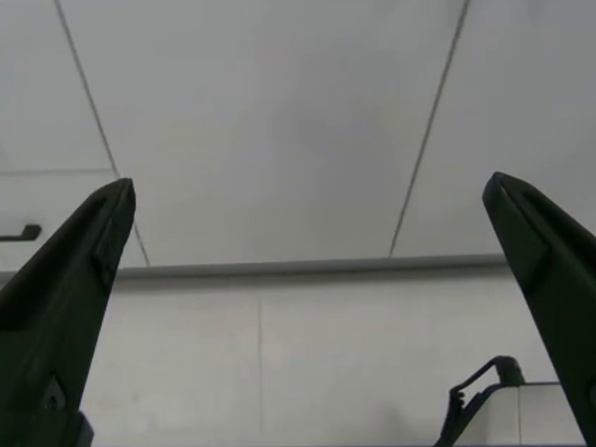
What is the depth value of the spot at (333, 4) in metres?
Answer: 0.435
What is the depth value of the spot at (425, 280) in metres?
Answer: 0.850
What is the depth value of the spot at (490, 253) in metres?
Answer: 0.849
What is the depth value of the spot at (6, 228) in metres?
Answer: 0.634
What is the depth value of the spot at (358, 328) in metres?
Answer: 0.783
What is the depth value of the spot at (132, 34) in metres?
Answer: 0.439
